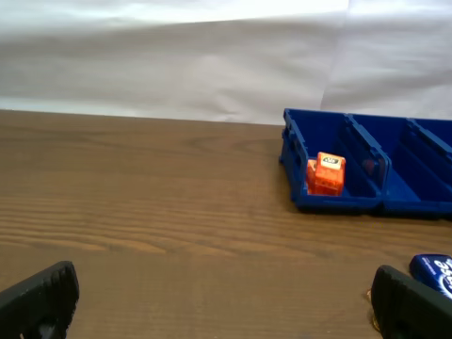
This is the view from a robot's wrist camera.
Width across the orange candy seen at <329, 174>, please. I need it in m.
0.047 meters, roughly.
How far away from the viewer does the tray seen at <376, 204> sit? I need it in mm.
About 377 millimeters.
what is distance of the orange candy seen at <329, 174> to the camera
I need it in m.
Estimated at 0.390 meters.
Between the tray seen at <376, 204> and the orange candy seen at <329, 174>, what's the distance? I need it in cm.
Around 6.7 centimeters, point to point.
